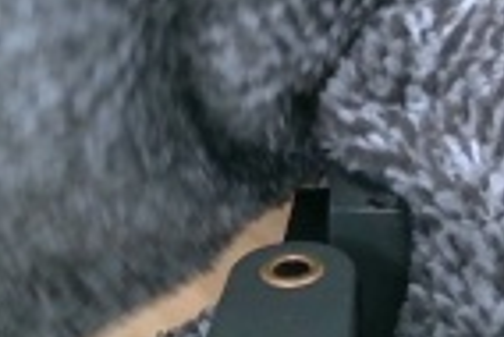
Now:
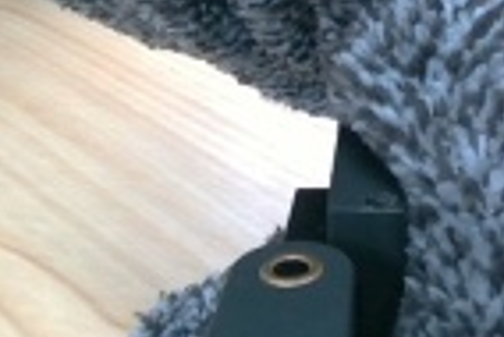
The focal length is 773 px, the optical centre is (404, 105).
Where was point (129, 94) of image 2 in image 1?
hidden
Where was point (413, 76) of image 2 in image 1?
moved
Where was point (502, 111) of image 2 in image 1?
moved
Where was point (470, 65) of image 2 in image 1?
moved
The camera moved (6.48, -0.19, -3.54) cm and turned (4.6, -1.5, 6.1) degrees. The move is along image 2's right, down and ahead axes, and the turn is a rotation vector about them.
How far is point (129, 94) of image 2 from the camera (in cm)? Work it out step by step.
Same point in image 1: hidden, so can't triangulate
Estimated depth ≈ 23.2 cm
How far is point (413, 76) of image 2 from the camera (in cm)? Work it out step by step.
Same point in image 1: it moved, so can't triangulate
Estimated depth ≈ 7.9 cm
